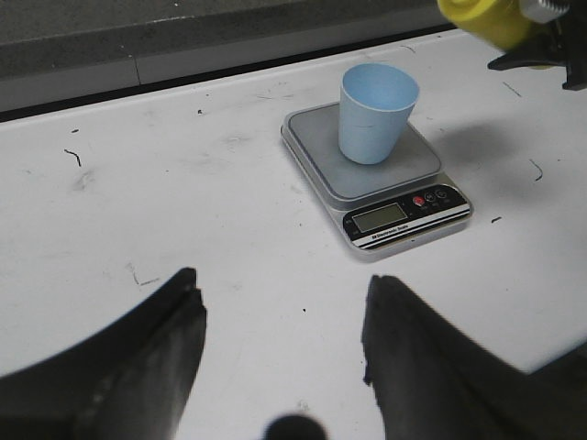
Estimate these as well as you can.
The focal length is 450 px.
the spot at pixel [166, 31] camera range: 54.3 cm.
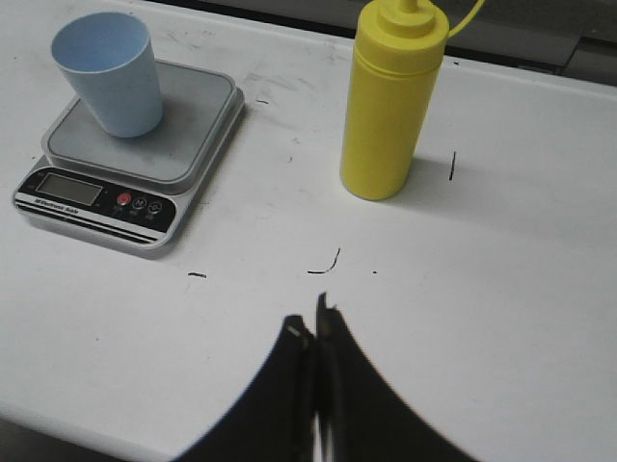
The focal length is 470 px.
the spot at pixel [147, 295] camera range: 38.6 cm.
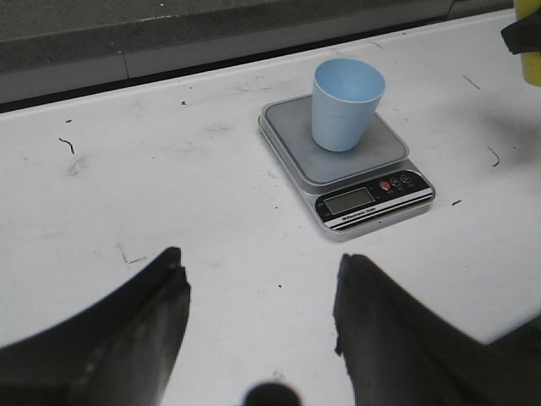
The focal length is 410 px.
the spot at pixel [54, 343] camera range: 7.0 cm.
